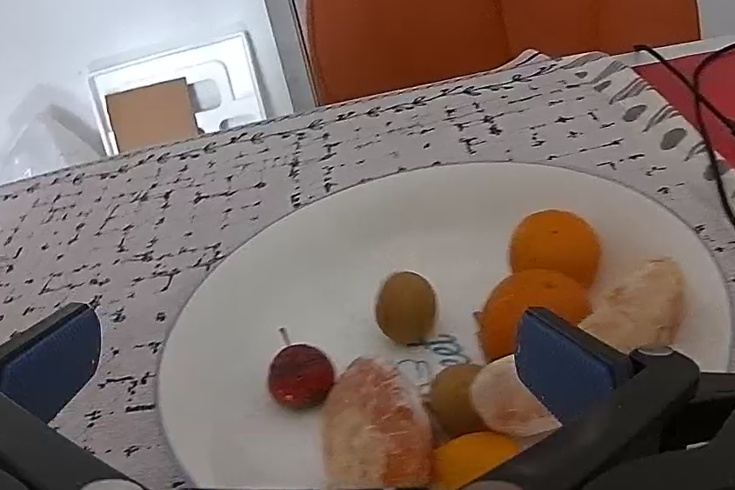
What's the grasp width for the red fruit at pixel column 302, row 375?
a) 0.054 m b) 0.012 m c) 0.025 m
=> c
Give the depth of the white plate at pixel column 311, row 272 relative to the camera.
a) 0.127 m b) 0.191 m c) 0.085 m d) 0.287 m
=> d
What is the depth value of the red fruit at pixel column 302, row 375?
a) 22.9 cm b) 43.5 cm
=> a
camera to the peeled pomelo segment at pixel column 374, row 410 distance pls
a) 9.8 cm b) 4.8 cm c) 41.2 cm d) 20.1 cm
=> d
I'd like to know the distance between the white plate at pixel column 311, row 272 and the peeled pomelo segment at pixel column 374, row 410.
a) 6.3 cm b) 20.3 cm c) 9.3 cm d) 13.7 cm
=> c
